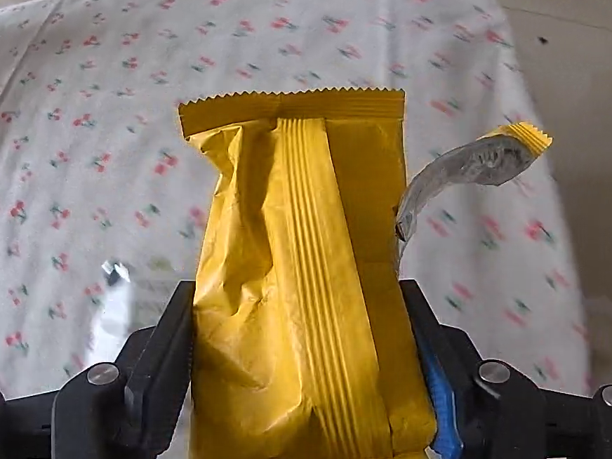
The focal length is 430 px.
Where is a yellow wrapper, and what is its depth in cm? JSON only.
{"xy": [309, 394], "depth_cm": 7.6}
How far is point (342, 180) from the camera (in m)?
0.117
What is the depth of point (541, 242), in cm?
20.7
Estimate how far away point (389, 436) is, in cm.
7.1
